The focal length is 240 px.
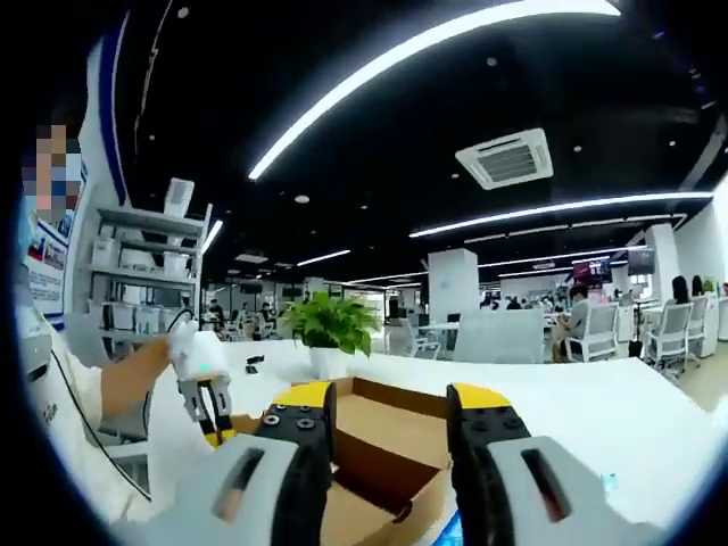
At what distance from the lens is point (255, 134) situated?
1933 mm

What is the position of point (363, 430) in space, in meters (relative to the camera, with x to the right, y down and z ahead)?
(-0.028, 0.218, 0.290)

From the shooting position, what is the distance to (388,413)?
363 mm

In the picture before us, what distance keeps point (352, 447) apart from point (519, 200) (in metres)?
3.767

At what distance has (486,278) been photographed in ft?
16.854

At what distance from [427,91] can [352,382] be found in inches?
86.53

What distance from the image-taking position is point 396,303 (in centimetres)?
503.2

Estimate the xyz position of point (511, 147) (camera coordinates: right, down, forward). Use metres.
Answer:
(1.243, -1.263, 1.833)

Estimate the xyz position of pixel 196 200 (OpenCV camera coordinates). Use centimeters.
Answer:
(-302.1, -124.0, 284.8)

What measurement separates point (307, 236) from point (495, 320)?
4342mm

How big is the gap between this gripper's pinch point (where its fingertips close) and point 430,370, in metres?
0.909

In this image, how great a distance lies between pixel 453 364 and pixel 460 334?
0.184m

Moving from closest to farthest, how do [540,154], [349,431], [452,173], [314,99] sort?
[349,431] → [314,99] → [540,154] → [452,173]

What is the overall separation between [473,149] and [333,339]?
7.049 feet

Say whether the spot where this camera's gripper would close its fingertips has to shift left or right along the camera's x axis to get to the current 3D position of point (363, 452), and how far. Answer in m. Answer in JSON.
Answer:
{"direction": "left", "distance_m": 0.037}

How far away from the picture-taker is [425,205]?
140.40 inches

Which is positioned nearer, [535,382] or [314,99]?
[535,382]

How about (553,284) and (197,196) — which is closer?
(197,196)

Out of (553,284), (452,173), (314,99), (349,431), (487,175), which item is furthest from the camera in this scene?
(553,284)

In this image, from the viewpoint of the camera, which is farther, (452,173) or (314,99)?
(452,173)

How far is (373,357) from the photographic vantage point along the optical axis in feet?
4.159

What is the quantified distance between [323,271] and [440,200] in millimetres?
3140

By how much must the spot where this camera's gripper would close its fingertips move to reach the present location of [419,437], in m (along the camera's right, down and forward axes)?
(0.038, 0.163, 0.144)

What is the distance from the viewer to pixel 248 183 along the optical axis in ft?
9.197

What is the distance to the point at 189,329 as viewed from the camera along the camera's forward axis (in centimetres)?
21.7

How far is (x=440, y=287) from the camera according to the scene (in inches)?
199.07

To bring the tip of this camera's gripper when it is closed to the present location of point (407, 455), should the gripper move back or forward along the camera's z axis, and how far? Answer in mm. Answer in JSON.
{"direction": "forward", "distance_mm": 94}
